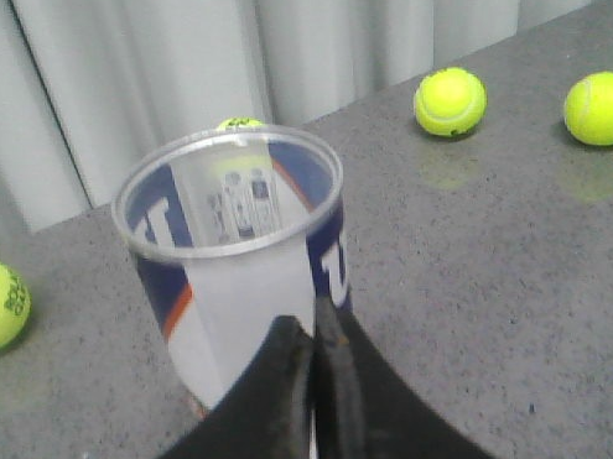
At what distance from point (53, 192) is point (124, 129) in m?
0.085

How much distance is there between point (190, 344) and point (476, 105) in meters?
0.442

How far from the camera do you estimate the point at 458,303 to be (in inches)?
16.78

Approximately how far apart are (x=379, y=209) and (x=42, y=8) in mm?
311

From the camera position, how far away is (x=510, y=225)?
0.486 m

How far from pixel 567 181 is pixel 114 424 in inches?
15.94

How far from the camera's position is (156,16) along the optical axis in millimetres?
544

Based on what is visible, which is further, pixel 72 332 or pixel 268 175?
pixel 72 332

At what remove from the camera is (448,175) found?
0.552 meters

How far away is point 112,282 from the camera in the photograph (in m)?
0.493

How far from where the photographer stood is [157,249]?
0.619 ft

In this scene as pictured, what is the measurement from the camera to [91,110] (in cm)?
53.2

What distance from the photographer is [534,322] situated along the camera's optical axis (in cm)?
40.5

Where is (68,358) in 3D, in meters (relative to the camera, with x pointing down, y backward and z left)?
(0.091, -0.434, 0.168)

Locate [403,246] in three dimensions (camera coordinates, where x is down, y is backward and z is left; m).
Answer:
(0.014, -0.482, -0.077)

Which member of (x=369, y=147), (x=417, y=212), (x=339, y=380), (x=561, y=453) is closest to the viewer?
(x=339, y=380)

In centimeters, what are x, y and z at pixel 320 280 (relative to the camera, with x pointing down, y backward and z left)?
(1.7, -20.0, -0.4)

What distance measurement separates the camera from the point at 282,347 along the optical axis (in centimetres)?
10.4

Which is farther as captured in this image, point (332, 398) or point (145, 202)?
point (145, 202)

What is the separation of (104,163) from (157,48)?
0.117 meters

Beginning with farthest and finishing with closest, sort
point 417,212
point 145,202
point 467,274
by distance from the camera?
point 417,212 → point 467,274 → point 145,202

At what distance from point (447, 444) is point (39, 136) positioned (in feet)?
1.709

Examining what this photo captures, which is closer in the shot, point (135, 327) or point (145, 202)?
point (145, 202)
